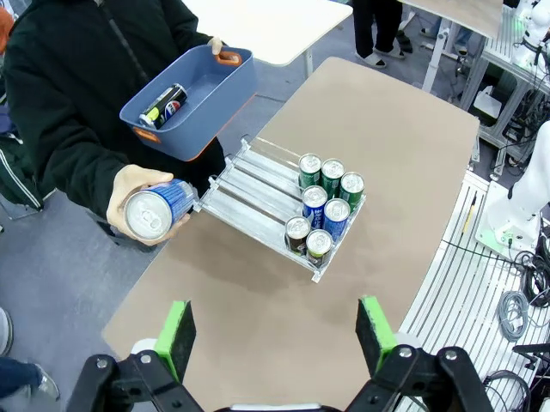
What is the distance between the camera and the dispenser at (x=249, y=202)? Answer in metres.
0.798 m
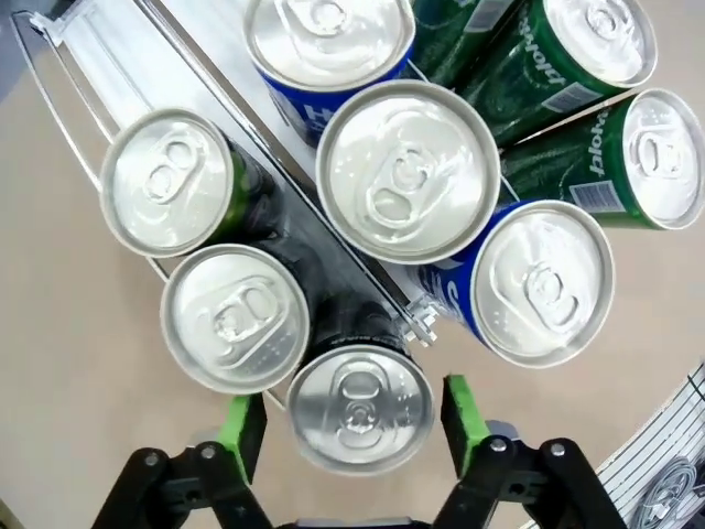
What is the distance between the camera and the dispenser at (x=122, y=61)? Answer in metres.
0.227 m
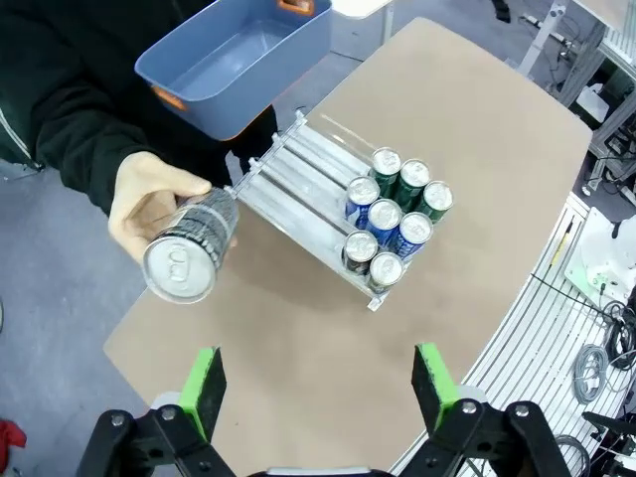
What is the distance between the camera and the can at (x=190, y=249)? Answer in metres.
0.218 m
